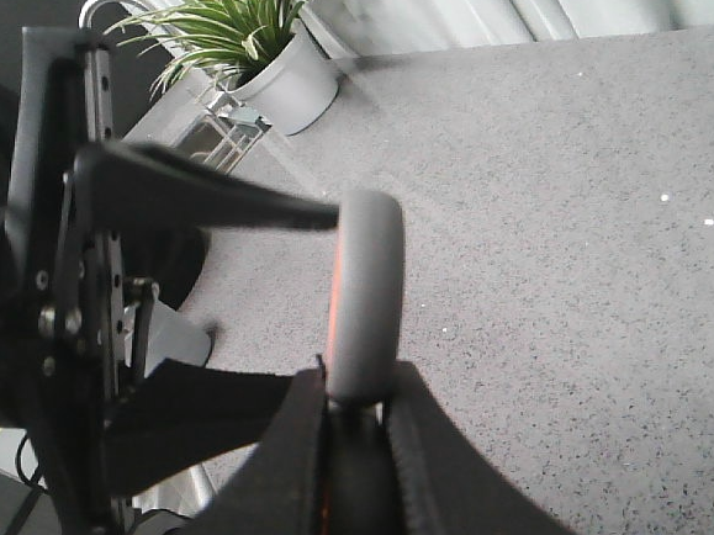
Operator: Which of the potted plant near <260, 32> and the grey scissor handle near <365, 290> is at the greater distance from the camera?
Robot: the potted plant
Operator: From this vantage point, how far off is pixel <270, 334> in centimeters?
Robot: approximately 74.7 cm
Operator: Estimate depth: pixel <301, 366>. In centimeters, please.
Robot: approximately 66.1 cm
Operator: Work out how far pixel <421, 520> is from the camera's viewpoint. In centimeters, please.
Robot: approximately 7.0 cm
